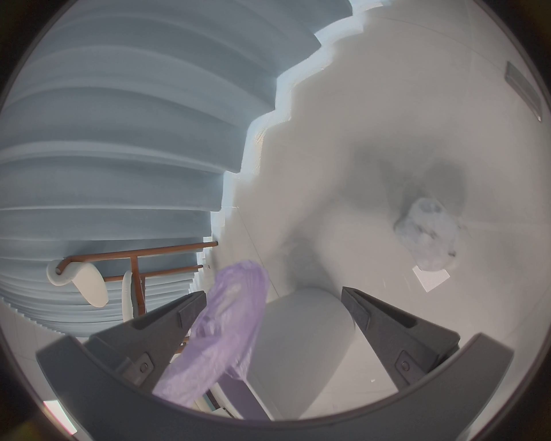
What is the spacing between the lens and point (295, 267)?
14.08 inches

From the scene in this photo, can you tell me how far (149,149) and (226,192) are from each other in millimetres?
318

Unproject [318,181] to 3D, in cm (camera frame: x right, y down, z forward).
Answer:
(9.1, -8.1, 30.0)

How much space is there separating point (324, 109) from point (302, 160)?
0.430 ft

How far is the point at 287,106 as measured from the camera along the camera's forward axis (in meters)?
0.348

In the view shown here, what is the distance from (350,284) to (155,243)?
2.355 feet

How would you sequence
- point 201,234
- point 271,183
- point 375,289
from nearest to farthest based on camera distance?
point 375,289 < point 271,183 < point 201,234

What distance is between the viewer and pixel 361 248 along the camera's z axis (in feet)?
0.802

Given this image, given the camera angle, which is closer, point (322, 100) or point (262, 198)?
point (322, 100)

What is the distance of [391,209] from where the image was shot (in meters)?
0.204

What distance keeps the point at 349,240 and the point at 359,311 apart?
0.211 meters

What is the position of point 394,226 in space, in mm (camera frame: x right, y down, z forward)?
(195, 9, 203)

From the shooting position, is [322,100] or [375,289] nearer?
[375,289]

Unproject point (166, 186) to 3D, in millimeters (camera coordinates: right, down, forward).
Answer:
(-366, -115, 425)

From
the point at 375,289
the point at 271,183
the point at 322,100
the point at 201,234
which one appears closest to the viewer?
the point at 375,289

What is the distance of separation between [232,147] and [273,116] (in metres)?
0.160

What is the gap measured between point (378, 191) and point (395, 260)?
0.392 ft

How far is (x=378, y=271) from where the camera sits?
22.0 centimetres

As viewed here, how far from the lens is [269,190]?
40.6 cm

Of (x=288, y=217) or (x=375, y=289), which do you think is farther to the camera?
(x=288, y=217)

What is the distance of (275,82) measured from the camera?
340mm

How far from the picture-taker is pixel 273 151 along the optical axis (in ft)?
1.240

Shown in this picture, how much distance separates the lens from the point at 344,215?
0.268 meters
